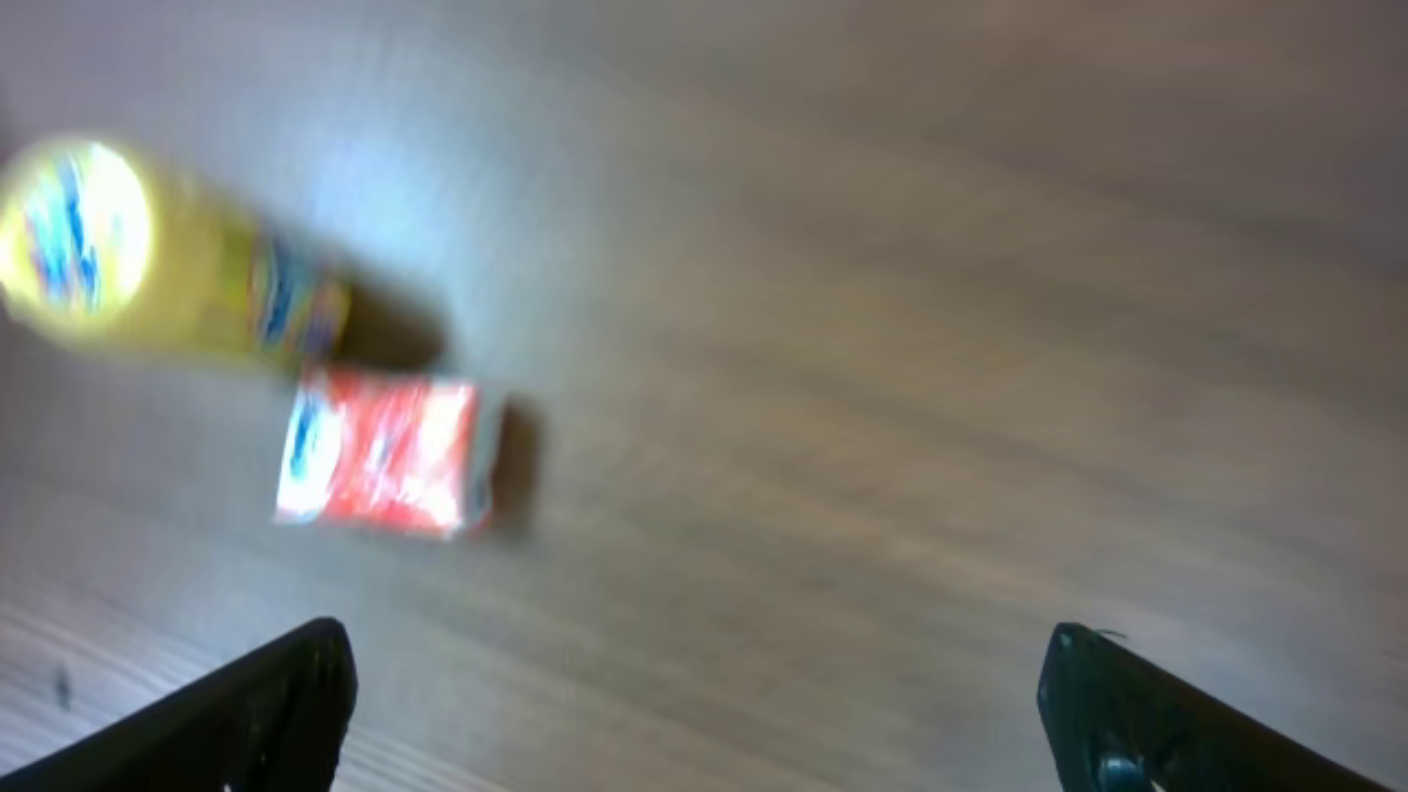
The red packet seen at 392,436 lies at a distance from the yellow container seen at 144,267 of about 8.4 centimetres.
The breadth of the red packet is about 7.0 centimetres.
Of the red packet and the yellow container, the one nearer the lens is the yellow container.
